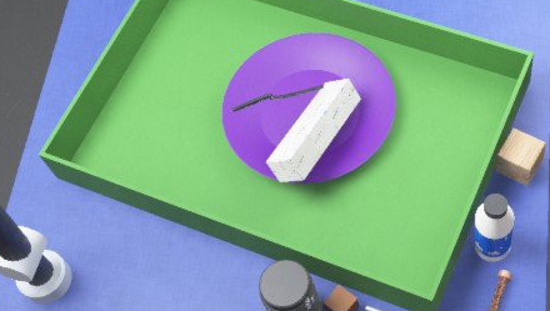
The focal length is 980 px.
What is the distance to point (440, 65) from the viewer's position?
1.475m

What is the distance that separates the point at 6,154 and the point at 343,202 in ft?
4.413

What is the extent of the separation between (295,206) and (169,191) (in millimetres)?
190

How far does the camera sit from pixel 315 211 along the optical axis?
4.574ft

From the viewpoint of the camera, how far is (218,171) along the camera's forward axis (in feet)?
4.761

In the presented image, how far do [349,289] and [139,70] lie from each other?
1.636 feet

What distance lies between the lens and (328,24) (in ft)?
5.066

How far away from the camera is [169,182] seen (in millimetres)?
1456

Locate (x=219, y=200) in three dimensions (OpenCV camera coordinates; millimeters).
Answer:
(-80, 65, 1428)

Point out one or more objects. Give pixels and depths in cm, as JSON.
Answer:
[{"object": "cube", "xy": [520, 156], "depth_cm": 132.9}, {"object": "block", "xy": [341, 304], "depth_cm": 129.2}, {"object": "plate", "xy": [303, 71], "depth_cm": 150.5}]

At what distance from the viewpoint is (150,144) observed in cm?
149.2

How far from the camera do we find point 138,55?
1.574m

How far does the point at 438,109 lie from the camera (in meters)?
1.440

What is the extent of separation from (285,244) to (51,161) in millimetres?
372

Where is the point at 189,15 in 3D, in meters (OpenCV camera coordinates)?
(-0.137, -0.225, 1.596)
